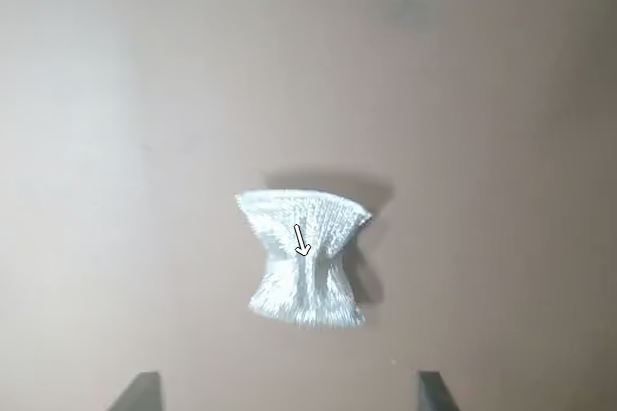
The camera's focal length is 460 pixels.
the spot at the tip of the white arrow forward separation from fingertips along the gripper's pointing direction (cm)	14.5
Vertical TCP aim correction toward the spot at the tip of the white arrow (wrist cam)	up
